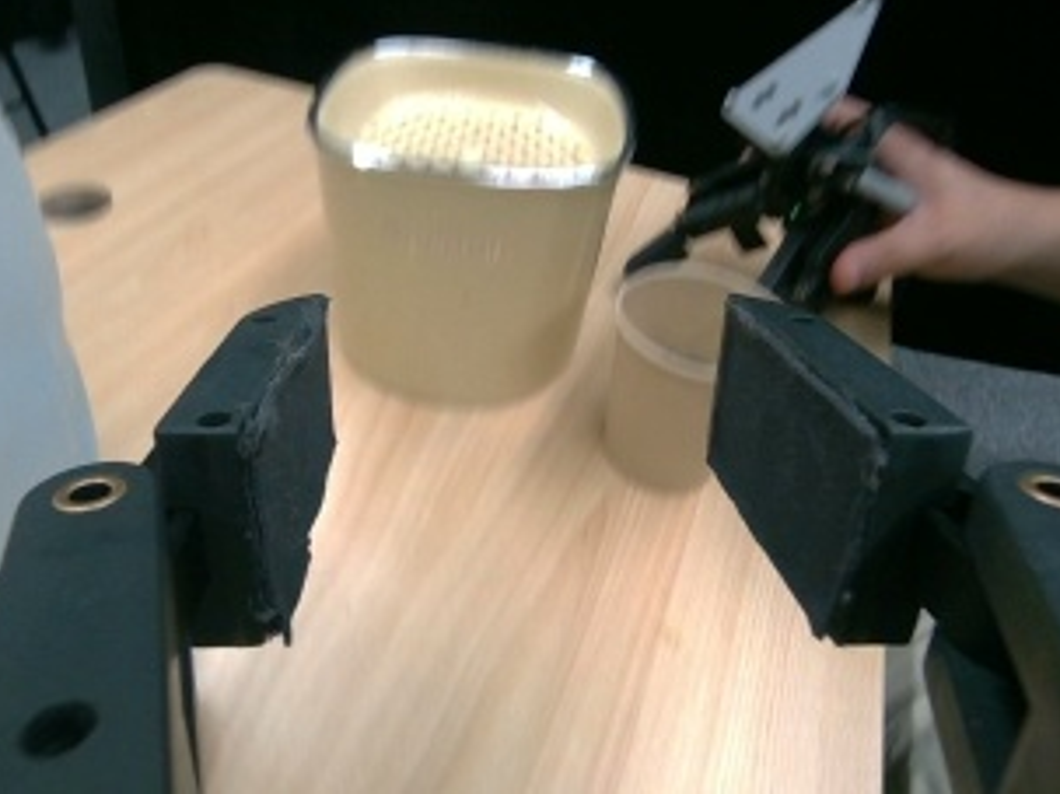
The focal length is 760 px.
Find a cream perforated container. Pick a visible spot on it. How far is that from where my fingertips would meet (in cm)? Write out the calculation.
Where the fingertips would meet: at (540, 388), depth ~ 11.2 cm
Cream perforated container: at (470, 131), depth ~ 38.3 cm
Forward = object depth - fingertip depth = 38.3 - 11.2 = 27.1 cm
Right of the fingertips ~ -1.1 cm
Down from the fingertips ~ -12.5 cm
Distance = sqrt(forward**2 + right**2 + down**2) = sqrt(27.1**2 + (-1.1)**2 + (-12.5)**2) = 29.9 cm
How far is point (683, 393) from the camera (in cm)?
30.0
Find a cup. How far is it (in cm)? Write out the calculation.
Position in the image: (669, 295)
Edge pixels: (631, 476), (702, 263)
Span in the image = sqrt((702 - 631)**2 + (476 - 263)**2) = 225 px
Actual span ~ 10.2 cm
Depth = focal length * actual span / span in the image = 760 * 10.2 / 225 = 34.5 cm
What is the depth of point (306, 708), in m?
0.27
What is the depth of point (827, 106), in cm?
35.7
